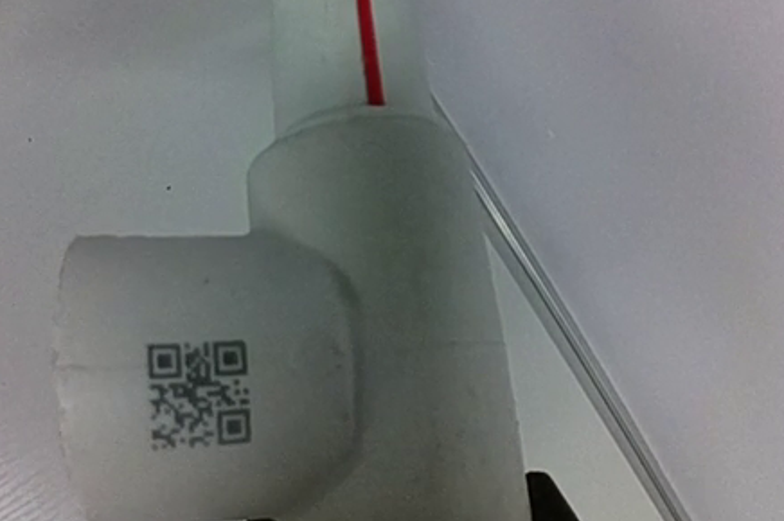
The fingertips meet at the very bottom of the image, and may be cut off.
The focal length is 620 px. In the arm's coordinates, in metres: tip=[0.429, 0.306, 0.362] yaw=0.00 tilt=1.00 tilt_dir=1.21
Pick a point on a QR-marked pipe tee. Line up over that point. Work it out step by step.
QR-marked pipe tee: pixel (374, 347)
Where the gripper would land: (172, 458)
Offset right in the picture ≈ -0.024 m (measured in the arm's xy plane; from this camera angle, the point appears right of the landing spot)
Offset up in the picture ≈ 0.019 m
Picture right, in the arm's axes = (cos(yaw), sin(yaw)) = (cos(0.00), sin(0.00)) = (1.000, 0.000)
Picture up, in the arm's axes = (-sin(yaw), cos(yaw)) = (0.000, 1.000)
Move = offset right × picture right + offset up × picture up = -0.024 × (1.000, 0.000) + 0.019 × (0.000, 1.000) = (-0.024, 0.019) m
Goal = tip + move = (0.429, 0.306) + (-0.024, 0.019) = (0.405, 0.325) m
Length of the move = √((-0.024)² + 0.019²) = 0.031 m
Lined up before moving (within 0.02 m)? 0.031 ≥ 0.02, so no
